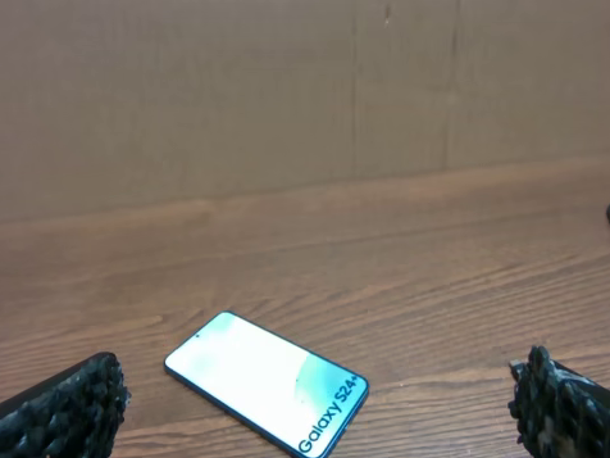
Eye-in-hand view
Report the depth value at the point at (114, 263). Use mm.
497 millimeters from the camera.

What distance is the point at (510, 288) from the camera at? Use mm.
That's 401 millimeters.

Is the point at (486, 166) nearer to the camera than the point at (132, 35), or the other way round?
Pretty sure it's the point at (132, 35).

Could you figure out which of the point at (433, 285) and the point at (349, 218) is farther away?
It would be the point at (349, 218).

